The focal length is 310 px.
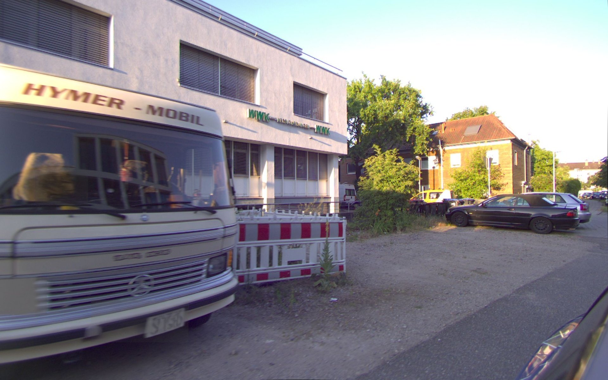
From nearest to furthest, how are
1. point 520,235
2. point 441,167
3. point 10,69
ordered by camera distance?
point 10,69 → point 520,235 → point 441,167

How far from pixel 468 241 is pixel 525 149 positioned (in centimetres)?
2763

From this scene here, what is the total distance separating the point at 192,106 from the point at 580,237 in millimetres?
12117

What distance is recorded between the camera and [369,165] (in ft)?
40.5

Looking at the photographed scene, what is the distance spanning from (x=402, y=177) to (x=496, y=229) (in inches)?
149

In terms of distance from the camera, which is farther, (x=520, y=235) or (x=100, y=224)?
(x=520, y=235)

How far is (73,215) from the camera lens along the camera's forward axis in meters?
2.24

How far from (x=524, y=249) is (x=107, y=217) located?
9.40 metres

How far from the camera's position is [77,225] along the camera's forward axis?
225 centimetres

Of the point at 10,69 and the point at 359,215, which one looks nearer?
the point at 10,69

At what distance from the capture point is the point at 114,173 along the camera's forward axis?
13.3 ft

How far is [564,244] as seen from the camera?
874 cm

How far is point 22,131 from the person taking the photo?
3406 mm

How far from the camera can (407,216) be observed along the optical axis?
1204 centimetres

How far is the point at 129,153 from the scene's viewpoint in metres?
4.18

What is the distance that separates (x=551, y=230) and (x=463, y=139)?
20951 mm

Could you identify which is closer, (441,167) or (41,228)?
(41,228)

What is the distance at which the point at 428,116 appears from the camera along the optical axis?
109ft

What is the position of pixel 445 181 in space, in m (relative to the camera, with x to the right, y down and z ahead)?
(14.36, -0.49, 31.10)

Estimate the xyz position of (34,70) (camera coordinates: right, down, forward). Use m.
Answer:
(-2.07, -0.87, 2.45)

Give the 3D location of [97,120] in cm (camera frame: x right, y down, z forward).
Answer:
(-174, -54, 270)

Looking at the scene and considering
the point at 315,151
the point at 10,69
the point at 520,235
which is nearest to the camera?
the point at 10,69

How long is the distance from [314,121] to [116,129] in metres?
15.6
